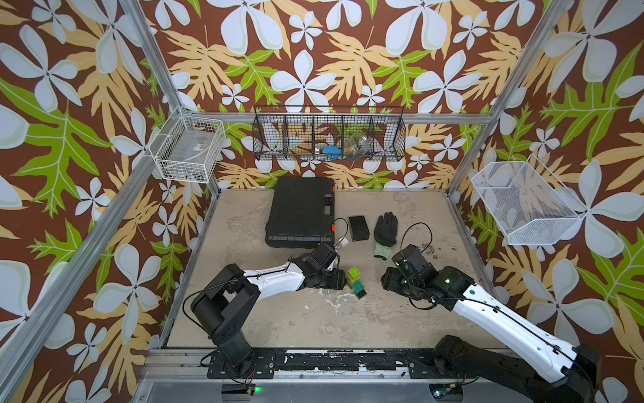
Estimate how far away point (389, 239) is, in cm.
102.3
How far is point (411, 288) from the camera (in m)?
0.620
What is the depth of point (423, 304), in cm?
88.3
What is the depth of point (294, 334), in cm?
81.6
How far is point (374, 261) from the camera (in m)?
0.987
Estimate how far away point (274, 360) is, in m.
0.761
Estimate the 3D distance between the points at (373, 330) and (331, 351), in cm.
15.7
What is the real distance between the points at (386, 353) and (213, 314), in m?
0.582
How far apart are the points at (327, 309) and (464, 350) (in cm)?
42.1
